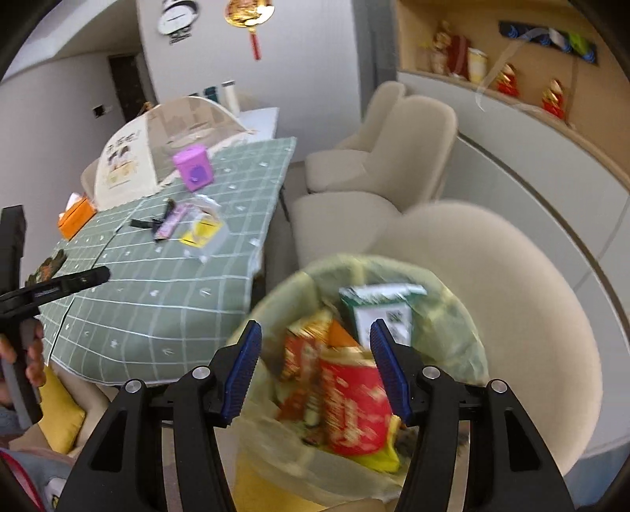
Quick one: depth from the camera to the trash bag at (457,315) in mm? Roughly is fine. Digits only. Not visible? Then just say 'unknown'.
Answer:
210
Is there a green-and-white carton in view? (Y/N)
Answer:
Y
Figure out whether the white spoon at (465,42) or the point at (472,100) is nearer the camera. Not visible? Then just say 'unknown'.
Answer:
unknown
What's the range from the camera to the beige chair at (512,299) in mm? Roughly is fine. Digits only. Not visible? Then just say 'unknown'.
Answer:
160
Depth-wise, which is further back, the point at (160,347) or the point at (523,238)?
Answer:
point at (160,347)
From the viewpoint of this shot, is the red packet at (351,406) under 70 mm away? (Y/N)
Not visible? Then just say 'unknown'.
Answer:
N
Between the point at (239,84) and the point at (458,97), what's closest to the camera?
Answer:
point at (458,97)
